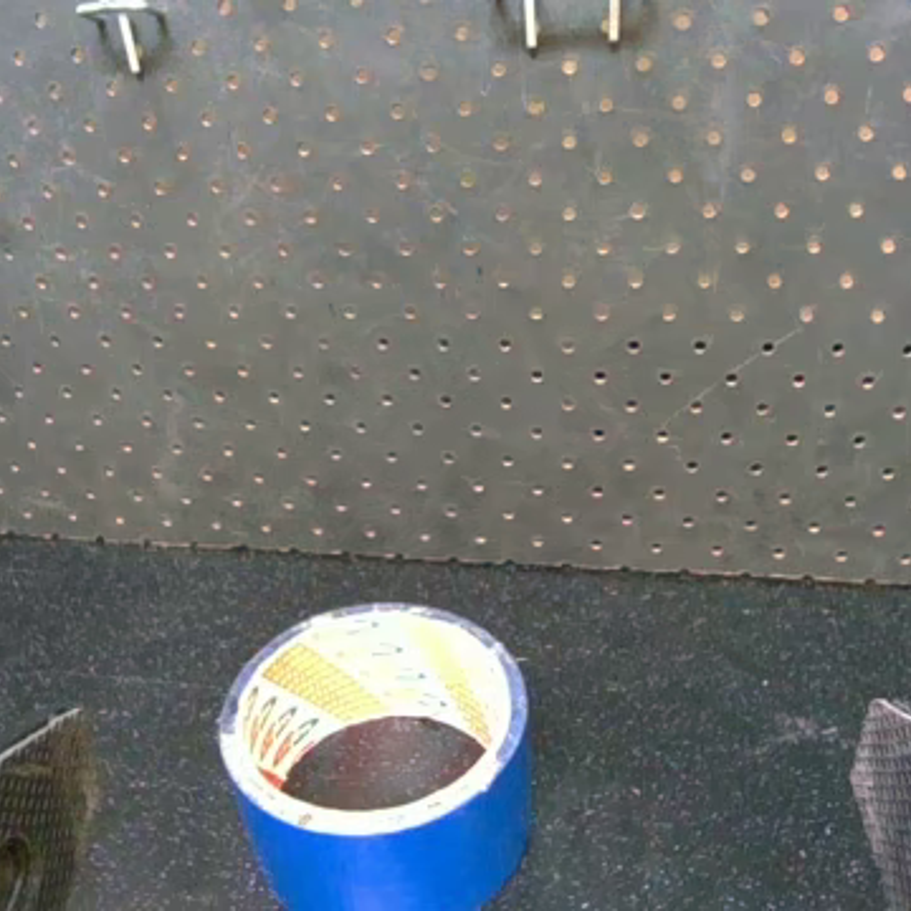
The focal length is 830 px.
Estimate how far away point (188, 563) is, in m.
0.396
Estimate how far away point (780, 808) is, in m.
0.264
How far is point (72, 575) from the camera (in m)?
0.393
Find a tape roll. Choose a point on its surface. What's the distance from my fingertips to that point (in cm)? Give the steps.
Where the fingertips would meet: at (478, 718), depth ≈ 9.9 cm
Tape roll: at (370, 730), depth ≈ 30.1 cm
Forward = object depth - fingertip depth = 30.1 - 9.9 = 20.2 cm
Right of the fingertips ≈ -3.9 cm
Down from the fingertips ≈ 6.6 cm
Total distance = √(forward² + right² + down²) = √(20.2² + (-3.9)² + 6.6²) = 21.6 cm
